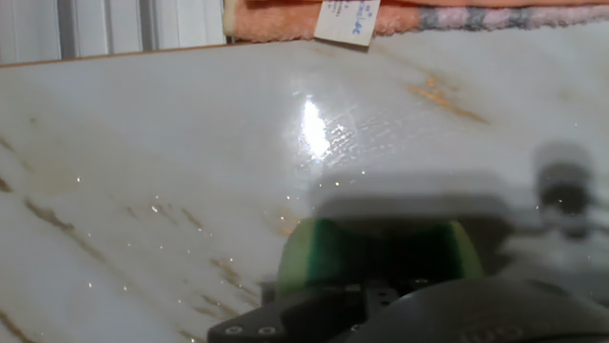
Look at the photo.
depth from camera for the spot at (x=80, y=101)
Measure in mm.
229 mm or so.

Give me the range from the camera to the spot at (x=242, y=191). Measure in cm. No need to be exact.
The spot at (x=242, y=191) sits about 22 cm away.

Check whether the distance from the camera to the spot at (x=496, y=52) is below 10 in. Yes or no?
yes

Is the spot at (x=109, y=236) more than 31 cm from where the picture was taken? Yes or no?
no

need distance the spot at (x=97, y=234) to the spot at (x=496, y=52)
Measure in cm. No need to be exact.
About 23 cm apart.

